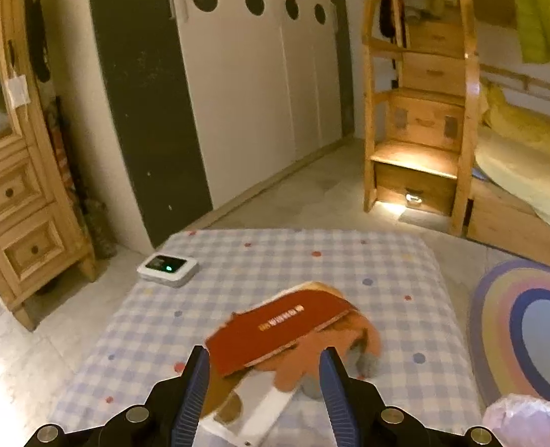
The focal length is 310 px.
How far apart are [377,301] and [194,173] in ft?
3.737

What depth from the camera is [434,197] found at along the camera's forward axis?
1353mm

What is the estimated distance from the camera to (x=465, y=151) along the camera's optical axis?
3.459 ft

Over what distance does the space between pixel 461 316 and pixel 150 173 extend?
1.225m

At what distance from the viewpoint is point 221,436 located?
224mm

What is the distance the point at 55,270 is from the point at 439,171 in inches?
63.80

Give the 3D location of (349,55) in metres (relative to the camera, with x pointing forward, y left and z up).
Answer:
(2.368, -0.636, 1.480)

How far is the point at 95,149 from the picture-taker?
1.117m

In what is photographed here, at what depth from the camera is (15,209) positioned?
0.828 m

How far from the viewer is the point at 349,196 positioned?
1640 mm

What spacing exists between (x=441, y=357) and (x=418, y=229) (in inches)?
44.31

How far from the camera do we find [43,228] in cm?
94.0

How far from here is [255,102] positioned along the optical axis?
1.579 metres

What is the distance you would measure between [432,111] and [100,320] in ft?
5.765

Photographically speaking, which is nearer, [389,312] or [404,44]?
[389,312]

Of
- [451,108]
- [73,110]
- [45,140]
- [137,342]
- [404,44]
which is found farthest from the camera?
[404,44]

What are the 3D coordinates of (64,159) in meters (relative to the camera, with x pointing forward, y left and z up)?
(1.182, 0.957, 0.342)

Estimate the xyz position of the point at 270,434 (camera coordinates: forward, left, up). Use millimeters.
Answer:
(224, 2, -181)

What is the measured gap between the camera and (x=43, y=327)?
951 mm

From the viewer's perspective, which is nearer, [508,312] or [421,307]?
[421,307]

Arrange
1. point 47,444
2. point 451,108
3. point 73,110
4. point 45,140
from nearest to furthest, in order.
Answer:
point 47,444 → point 45,140 → point 73,110 → point 451,108

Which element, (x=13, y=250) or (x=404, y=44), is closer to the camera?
(x=13, y=250)

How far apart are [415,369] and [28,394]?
3.639ft
